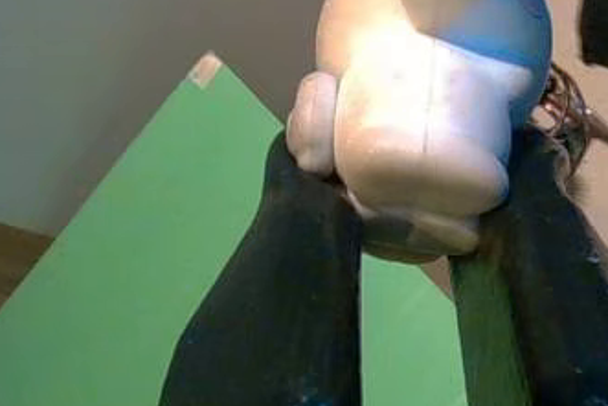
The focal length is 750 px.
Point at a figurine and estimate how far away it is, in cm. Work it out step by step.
Position in the image: (432, 30)
Endpoints: (320, 15), (545, 84)
Apparent size = √((545 − 320)² + (84 − 15)²) = 235 px
True size ≈ 2.7 cm
Distance from the camera = focal length × true size / apparent size = 750 × 2.7 / 235 = 8.6 cm
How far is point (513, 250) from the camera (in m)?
0.073
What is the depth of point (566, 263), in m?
0.069
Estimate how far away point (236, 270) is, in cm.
7.2
